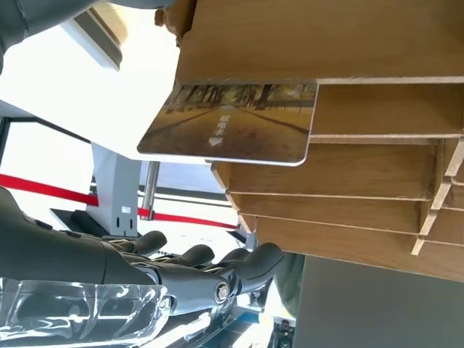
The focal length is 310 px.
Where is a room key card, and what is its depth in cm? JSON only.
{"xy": [230, 122], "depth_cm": 10.0}
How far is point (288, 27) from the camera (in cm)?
10.7
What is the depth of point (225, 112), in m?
0.103
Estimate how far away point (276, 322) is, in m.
2.014
